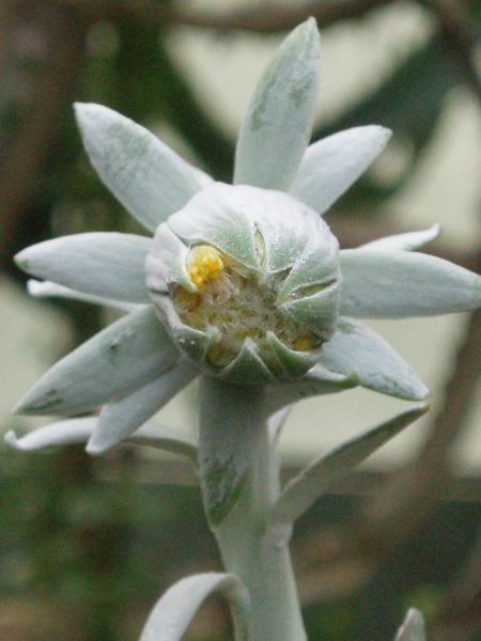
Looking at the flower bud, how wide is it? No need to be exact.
2 cm
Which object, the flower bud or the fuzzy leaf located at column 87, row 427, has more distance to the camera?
The fuzzy leaf
